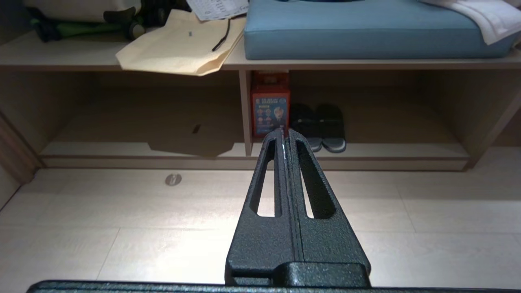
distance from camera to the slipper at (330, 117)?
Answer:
105.7 cm.
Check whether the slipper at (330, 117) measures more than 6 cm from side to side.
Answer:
Yes.
